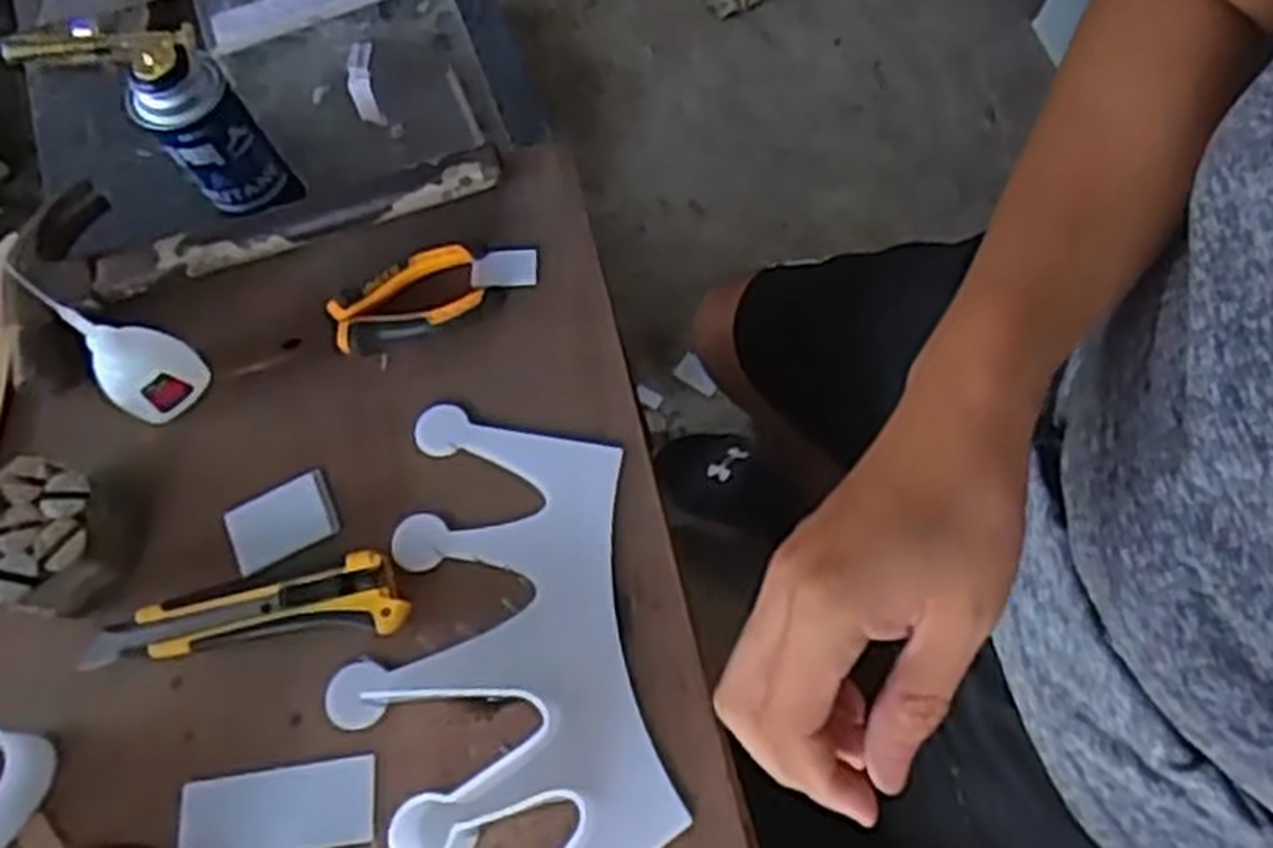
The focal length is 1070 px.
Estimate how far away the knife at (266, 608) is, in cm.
55.8
